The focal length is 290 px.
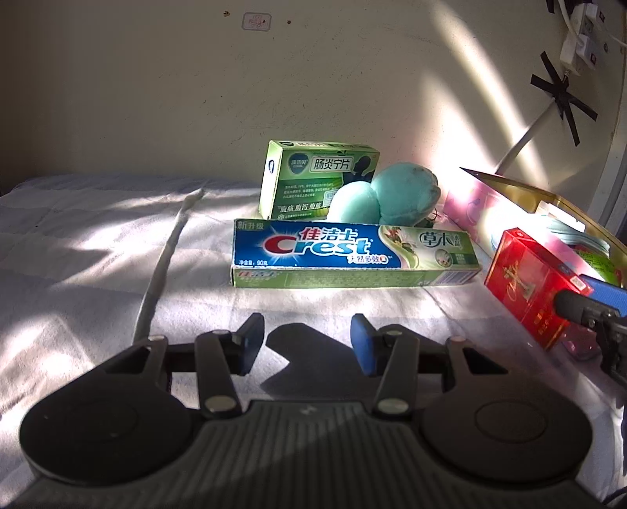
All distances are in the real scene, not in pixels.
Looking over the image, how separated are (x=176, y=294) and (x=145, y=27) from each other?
337 millimetres

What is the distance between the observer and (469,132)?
0.353 m

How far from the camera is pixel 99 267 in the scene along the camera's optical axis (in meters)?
0.192

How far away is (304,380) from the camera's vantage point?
0.482 feet

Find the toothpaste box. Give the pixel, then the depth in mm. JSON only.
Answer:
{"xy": [352, 253], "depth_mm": 198}

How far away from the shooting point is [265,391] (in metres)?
0.138

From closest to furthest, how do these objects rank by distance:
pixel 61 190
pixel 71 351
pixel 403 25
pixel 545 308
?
pixel 71 351
pixel 545 308
pixel 403 25
pixel 61 190

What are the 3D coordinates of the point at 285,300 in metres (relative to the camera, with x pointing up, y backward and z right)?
(-0.033, -0.197, -0.013)

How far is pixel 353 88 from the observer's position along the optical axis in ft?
1.049

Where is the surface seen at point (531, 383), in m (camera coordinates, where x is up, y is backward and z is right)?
(-0.034, -0.052, 0.058)

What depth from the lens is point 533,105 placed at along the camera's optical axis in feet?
1.042

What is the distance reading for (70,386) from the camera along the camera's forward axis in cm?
5.2

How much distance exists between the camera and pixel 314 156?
0.259m

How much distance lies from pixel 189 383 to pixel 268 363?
0.149 feet

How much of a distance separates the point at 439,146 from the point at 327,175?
0.667 feet

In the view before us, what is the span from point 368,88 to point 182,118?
0.240 m

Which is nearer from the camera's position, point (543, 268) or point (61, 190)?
point (543, 268)

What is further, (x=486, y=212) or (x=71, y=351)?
(x=486, y=212)
